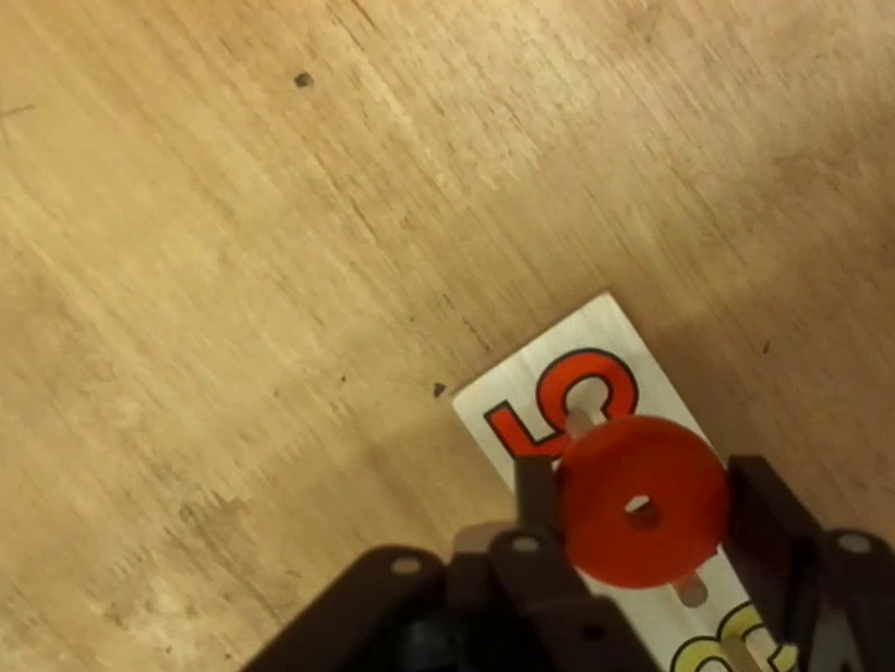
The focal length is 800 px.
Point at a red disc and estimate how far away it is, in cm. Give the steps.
Pixel: (642, 483)
Endpoints: (629, 417), (657, 585)
Apparent size = √((657 − 629)² + (585 − 417)²) = 170 px
Real size ≈ 3.5 cm
Distance = focal length × real size / apparent size = 800 × 3.5 / 170 = 16.5 cm
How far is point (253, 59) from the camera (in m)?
0.22
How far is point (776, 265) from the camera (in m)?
0.23
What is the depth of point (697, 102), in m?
0.22
